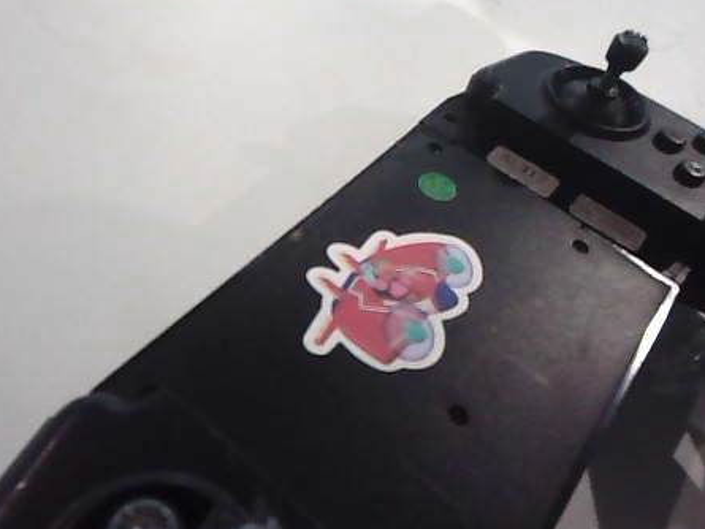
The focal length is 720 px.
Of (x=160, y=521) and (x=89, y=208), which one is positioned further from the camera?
(x=89, y=208)

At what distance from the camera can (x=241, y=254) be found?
188mm

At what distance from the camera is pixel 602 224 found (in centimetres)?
19.6

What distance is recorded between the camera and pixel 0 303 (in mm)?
158

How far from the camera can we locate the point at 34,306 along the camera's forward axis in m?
0.160

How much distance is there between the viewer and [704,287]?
7.82 inches

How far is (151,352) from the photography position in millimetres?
132

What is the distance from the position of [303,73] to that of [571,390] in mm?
133

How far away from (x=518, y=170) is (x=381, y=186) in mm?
43

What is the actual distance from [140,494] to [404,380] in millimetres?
61

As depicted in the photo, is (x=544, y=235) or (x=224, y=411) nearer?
(x=224, y=411)

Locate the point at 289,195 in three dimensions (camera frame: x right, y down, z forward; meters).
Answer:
(-0.018, -0.020, 0.204)

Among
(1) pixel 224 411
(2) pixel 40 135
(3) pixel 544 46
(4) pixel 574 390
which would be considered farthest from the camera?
(3) pixel 544 46

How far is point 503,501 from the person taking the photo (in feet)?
0.462

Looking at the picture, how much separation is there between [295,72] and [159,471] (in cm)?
15.7

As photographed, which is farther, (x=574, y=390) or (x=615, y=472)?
(x=615, y=472)

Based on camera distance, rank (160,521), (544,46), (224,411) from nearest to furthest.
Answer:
1. (160,521)
2. (224,411)
3. (544,46)

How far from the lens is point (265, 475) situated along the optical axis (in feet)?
0.405

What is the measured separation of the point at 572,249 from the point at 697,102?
0.165 metres

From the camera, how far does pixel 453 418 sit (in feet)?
0.486

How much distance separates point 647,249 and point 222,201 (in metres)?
0.114

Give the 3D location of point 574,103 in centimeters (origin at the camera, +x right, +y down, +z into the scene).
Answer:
(6.2, -4.5, 20.5)

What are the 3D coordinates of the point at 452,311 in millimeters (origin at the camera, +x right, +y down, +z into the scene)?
(22, 11, 164)
